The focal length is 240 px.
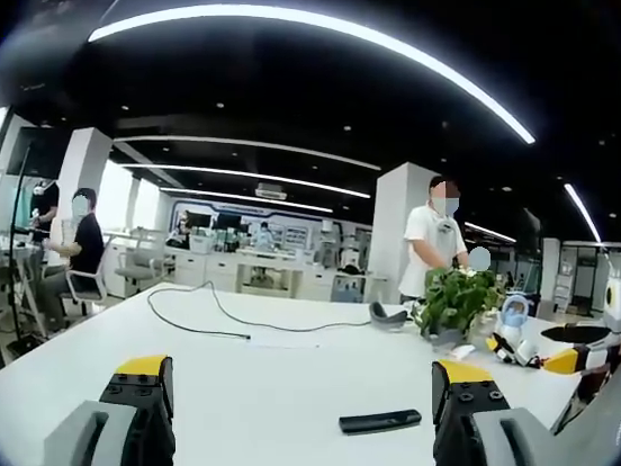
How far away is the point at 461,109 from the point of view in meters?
1.907

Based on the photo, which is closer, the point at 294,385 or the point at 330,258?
the point at 294,385

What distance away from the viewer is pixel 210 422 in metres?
0.250

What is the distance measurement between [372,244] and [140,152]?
510.9 centimetres

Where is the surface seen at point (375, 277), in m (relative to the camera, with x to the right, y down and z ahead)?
(0.873, 0.593, 3.086)

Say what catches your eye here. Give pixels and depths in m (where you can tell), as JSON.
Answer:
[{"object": "white shirt", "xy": [438, 245], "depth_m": 1.509}, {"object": "black cable", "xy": [243, 322]}, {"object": "black remote control", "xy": [380, 421], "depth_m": 0.288}, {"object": "potted plant", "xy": [453, 301], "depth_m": 0.691}, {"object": "white table", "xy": [249, 393], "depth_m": 0.357}]

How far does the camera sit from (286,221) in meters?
5.477

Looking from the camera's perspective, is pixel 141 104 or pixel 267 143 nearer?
pixel 141 104

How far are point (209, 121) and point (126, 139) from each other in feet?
6.343

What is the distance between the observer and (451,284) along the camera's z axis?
71.6 centimetres

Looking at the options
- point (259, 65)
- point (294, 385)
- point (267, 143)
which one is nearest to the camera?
point (294, 385)

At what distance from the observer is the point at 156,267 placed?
225.2cm

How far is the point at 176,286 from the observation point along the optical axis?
3.395ft

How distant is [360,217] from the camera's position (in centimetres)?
553.0

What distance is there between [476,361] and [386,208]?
320.2cm

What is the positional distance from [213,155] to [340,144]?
2.547 m

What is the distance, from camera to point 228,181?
529.8cm

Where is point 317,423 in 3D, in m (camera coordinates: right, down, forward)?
(0.013, 0.309, 0.296)
